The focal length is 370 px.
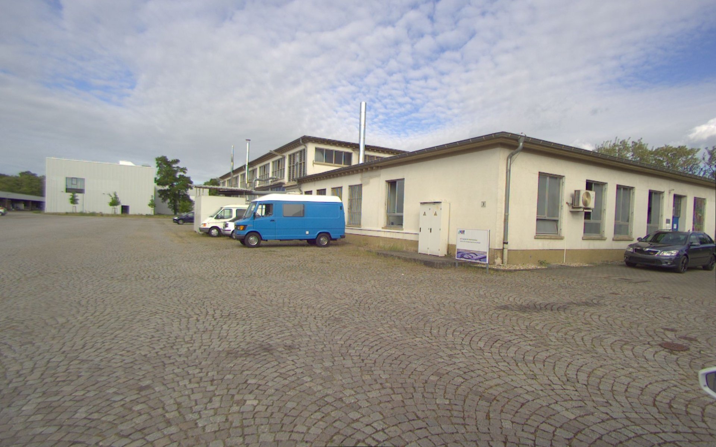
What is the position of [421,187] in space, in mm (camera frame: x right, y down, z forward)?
(2609, -1613, 15725)

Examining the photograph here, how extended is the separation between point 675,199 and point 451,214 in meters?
14.7

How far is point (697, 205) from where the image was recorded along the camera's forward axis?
2091cm

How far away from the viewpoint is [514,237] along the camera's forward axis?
12955 millimetres

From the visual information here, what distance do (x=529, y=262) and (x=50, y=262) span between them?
14.3 m

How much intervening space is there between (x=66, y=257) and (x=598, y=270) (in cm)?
1593

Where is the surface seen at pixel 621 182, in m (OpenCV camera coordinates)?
(11.70, -1.90, 16.46)

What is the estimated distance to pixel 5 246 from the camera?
11997mm

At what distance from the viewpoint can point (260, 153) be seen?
3775cm

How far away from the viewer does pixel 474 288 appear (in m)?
8.24

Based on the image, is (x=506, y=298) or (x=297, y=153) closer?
(x=506, y=298)

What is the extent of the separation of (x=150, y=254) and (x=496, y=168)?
11.5m

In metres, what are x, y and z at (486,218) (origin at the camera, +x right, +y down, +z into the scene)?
(4.34, -0.25, 12.66)

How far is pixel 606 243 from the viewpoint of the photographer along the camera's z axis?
52.6 ft

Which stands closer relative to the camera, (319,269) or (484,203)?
(319,269)

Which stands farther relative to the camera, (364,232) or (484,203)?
(364,232)

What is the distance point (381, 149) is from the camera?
31.7 m

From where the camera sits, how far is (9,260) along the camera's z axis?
30.5 feet

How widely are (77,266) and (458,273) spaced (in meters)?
9.78

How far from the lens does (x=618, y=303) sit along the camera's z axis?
6941 millimetres

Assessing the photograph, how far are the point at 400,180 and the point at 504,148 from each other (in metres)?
5.72

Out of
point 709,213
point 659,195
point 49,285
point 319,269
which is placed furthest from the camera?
point 709,213

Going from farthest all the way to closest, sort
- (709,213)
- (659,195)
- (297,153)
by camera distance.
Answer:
(297,153)
(709,213)
(659,195)
